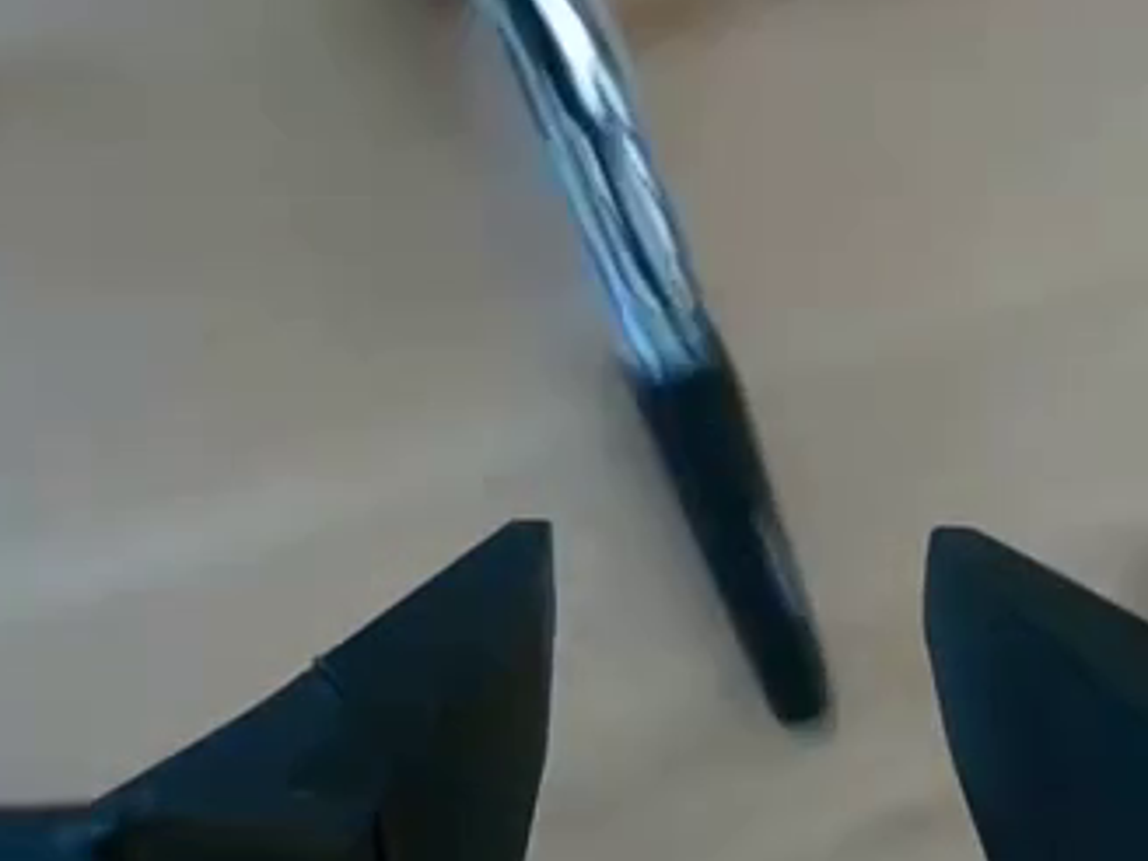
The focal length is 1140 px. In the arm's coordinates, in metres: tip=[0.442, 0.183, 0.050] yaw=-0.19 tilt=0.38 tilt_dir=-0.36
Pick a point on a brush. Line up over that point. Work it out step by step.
Brush: pixel (621, 243)
Where the gripper would land: (658, 465)
Gap right in the image ≈ -0.005 m
Gap up in the image ≈ 0.027 m
Image right, in the arm's axes = (cos(yaw), sin(yaw)) = (cos(-0.19), sin(-0.19)) = (0.982, -0.189)
Image up, in the arm's axes = (-sin(yaw), cos(yaw)) = (0.189, 0.982)
Move = gap right * image right + gap up * image up = -0.005 * (0.982, -0.189) + 0.027 * (0.189, 0.982) = (0.000, 0.027) m
Goal = tip + move = (0.442, 0.183) + (0.000, 0.027) = (0.442, 0.210) m
Length of the move = sqrt(0.000^2 + 0.027^2) = 0.027 m
Already lined up (within 0.02 m)? 0.027 >= 0.02, so no
